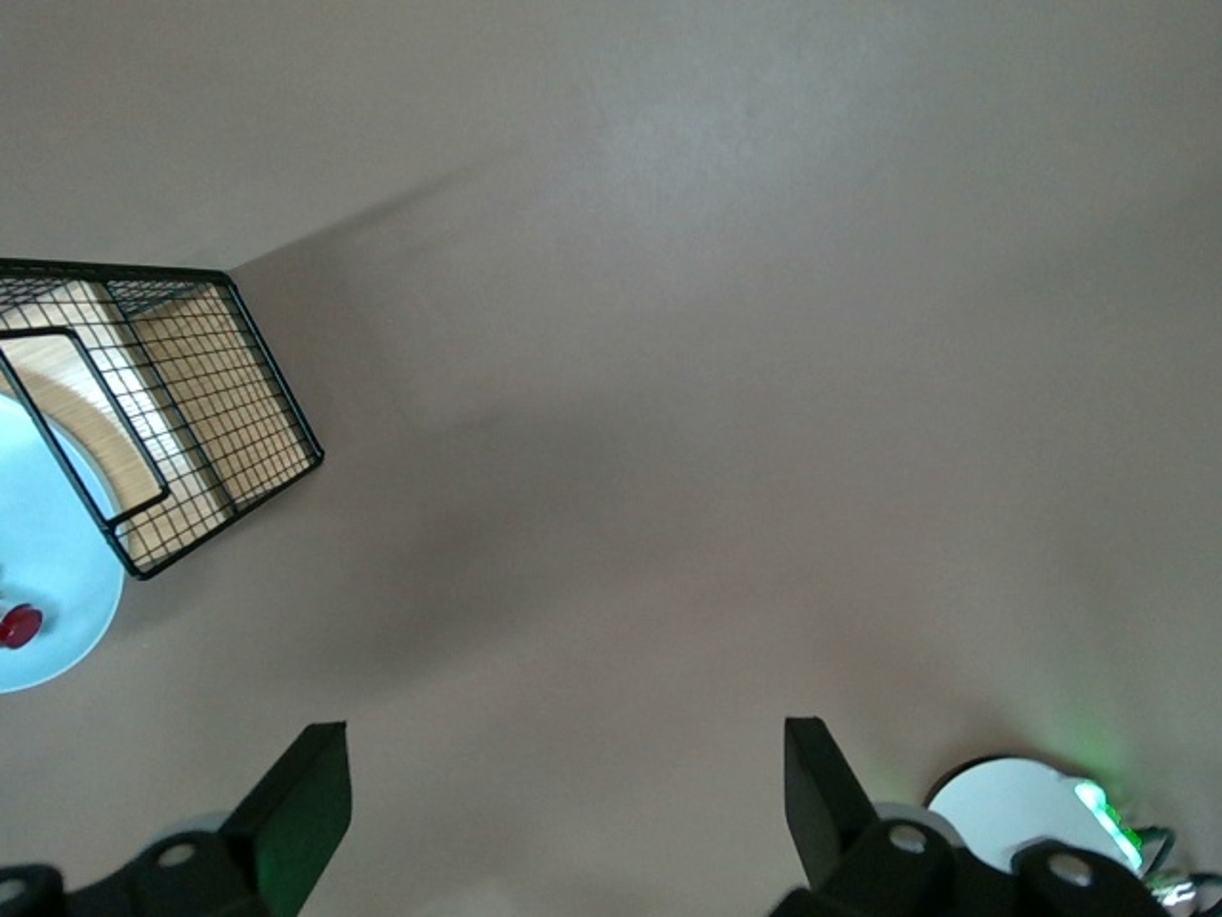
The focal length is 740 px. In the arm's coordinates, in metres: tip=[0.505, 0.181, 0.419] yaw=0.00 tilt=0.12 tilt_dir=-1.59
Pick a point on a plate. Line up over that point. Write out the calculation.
Plate: at (62, 568)
Spot straight below the gripper: (597, 409)
Error right in the picture ≈ -0.311 m
Error up in the picture ≈ -0.061 m
Picture right, in the arm's axes = (cos(yaw), sin(yaw)) = (cos(0.00), sin(0.00)) = (1.000, 0.000)
Picture up, in the arm's axes = (-sin(yaw), cos(yaw)) = (0.000, 1.000)
Move = error right × picture right + error up × picture up = -0.311 × (1.000, 0.000) + (-0.061) × (0.000, 1.000) = (-0.311, -0.061) m
New position = tip + move = (0.505, 0.181) + (-0.311, -0.061) = (0.194, 0.120) m
Distance to move = √((-0.311)² + (-0.061)²) = 0.317 m
Lined up to begin with (within 0.02 m)? 0.317 ≥ 0.02, so no
